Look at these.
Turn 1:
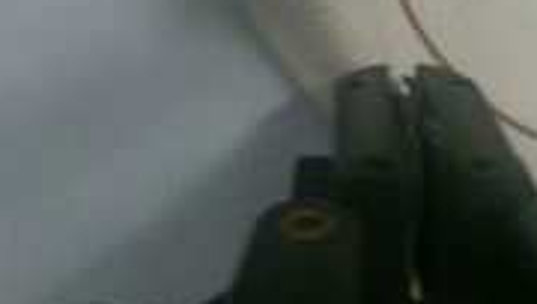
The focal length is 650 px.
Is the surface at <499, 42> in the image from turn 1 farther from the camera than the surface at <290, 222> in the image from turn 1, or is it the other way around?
the surface at <499, 42> in the image from turn 1

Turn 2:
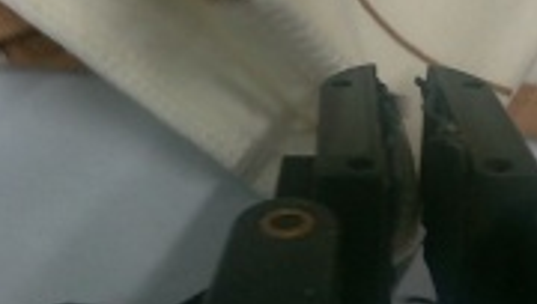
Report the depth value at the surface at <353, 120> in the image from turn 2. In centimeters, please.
about 8.4 cm

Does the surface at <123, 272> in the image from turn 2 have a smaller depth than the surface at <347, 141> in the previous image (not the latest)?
nope

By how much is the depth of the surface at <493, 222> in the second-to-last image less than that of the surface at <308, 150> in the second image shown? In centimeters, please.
2.5 cm

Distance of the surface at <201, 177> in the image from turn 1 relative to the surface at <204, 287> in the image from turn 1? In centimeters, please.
about 1.8 cm

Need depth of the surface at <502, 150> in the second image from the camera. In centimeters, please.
about 7.6 cm

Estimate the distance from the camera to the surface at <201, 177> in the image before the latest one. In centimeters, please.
about 10.9 cm

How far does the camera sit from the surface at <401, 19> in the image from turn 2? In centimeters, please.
about 11.6 cm

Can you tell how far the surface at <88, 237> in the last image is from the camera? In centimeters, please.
about 11.0 cm

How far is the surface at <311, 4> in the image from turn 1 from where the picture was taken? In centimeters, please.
about 10.0 cm

